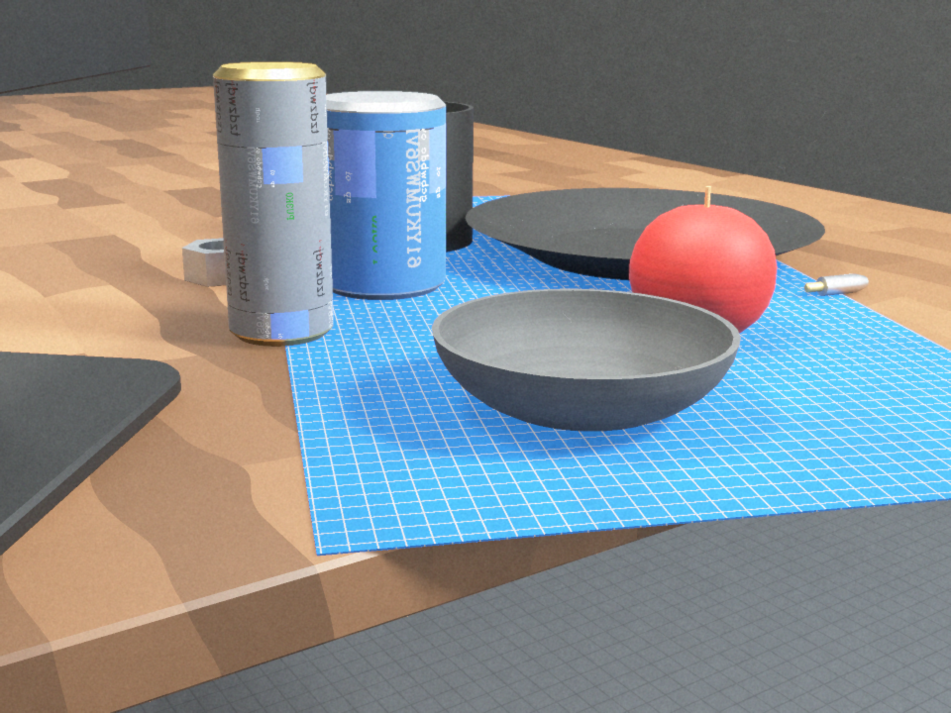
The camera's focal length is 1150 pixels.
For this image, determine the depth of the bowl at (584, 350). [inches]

21.1

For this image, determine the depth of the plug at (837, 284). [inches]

26.2

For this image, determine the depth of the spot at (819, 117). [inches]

133.7

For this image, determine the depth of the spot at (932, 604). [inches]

73.8

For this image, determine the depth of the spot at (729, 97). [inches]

138.6

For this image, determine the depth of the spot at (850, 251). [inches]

30.9

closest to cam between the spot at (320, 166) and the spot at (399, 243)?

spot at (320, 166)

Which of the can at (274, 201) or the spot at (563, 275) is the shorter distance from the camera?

can at (274, 201)

